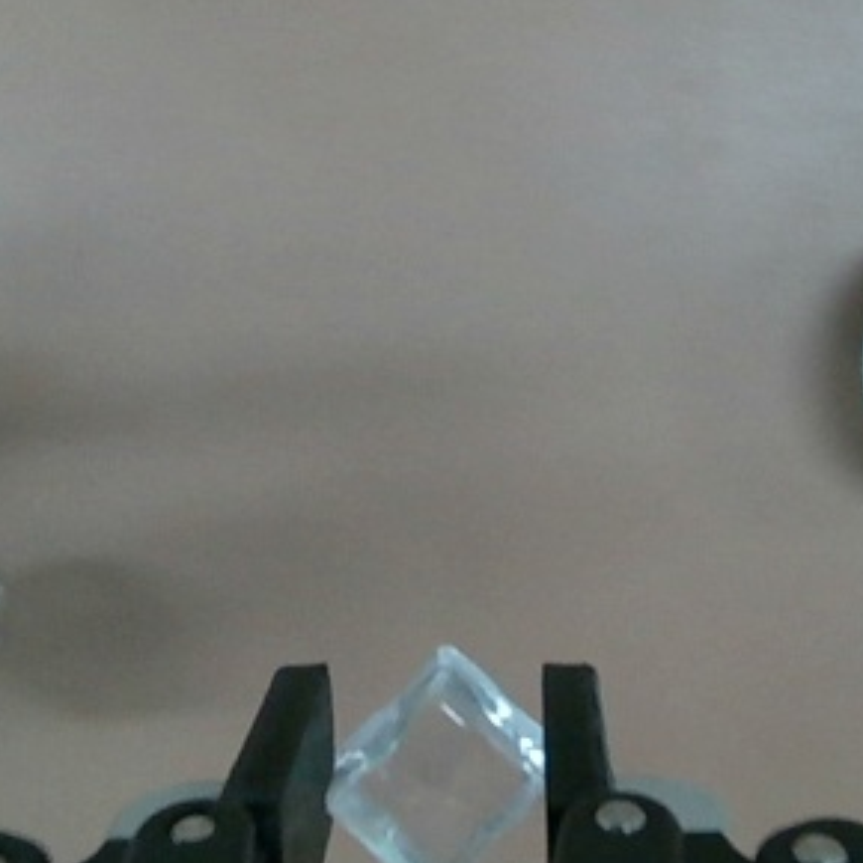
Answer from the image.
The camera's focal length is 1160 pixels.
1. camera to the ice near <438, 772> distance pls
In centimeters, please.
18.4 centimeters
2. In this image, is the ice near <438, 772> narrower than 2 centimeters? Return a boolean.
false
